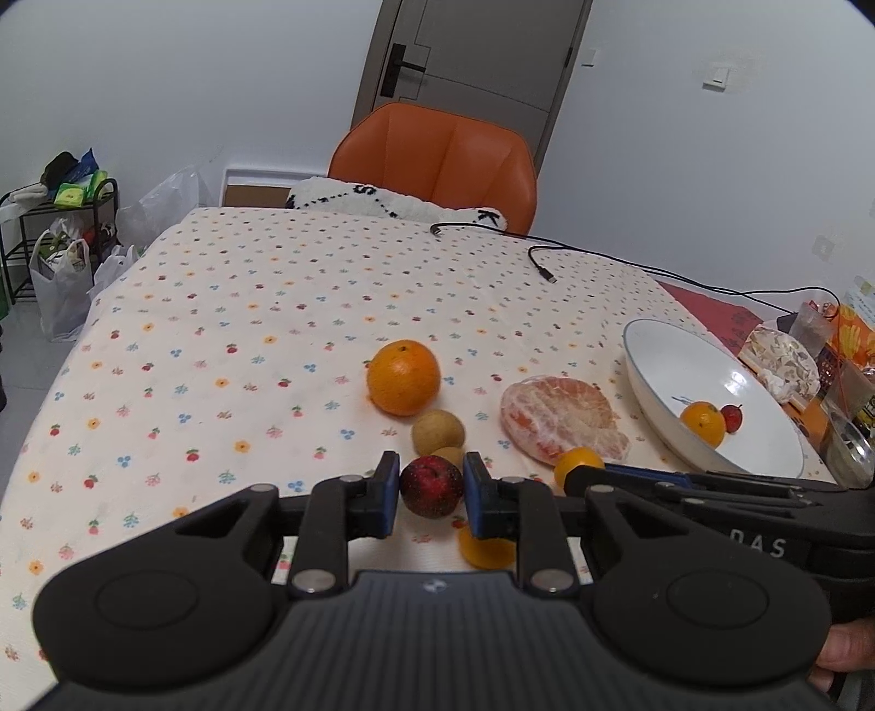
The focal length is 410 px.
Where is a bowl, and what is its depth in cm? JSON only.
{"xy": [672, 368], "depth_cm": 34.4}
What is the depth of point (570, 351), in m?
0.34
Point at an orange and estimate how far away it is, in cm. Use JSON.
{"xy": [402, 371], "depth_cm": 21.3}
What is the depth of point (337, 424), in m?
0.21
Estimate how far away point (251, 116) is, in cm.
127.7
